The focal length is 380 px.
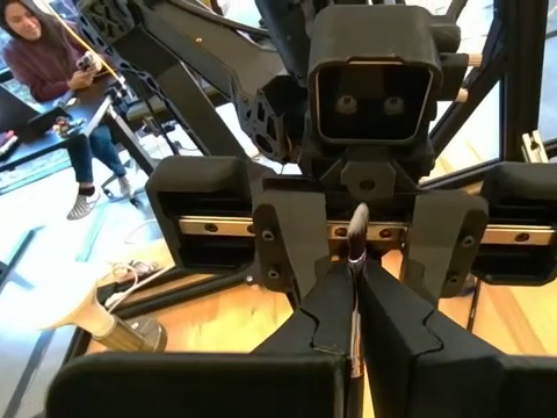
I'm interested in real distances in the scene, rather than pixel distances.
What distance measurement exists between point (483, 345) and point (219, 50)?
0.297 meters

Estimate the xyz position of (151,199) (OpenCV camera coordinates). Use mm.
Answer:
(-53, -4, 165)

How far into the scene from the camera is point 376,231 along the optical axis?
163 millimetres

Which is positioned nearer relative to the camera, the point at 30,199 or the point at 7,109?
the point at 7,109

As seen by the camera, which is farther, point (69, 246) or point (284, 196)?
point (69, 246)

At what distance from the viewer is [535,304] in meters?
0.403

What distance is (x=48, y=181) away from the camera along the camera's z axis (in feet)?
11.673

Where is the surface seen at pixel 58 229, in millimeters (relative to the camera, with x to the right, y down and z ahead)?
(-1580, 148, 2874)

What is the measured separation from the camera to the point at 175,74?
42.9 cm

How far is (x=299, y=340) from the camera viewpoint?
2.42 inches

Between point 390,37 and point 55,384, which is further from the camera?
point 390,37

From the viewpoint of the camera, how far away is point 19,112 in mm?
1958

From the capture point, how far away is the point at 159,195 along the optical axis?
0.165 metres

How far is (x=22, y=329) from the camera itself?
2.212 meters

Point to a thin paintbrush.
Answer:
(355,251)

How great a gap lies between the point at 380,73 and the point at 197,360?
12.3cm

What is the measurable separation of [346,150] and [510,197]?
0.074 m

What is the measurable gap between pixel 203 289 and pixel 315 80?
21.05 inches
